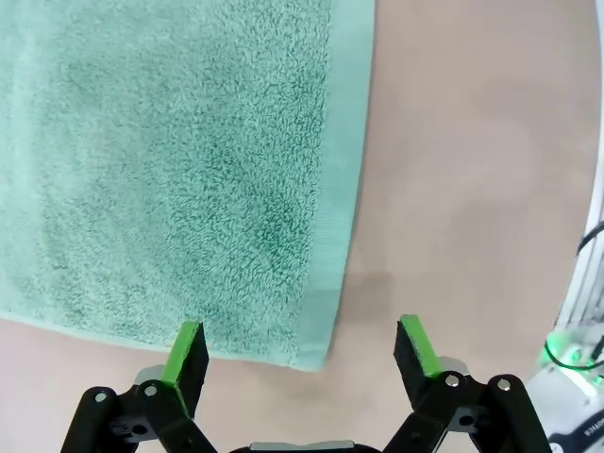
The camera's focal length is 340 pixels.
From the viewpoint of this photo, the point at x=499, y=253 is 0.158 m away.
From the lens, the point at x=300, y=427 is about 0.192 m away.
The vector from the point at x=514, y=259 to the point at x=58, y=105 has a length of 0.244 m.
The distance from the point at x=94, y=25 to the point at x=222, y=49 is 0.066 m.
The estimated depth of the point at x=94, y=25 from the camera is 0.116 m.
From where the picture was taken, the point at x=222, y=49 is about 0.125 m away.
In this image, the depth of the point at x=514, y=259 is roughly 0.159 m.
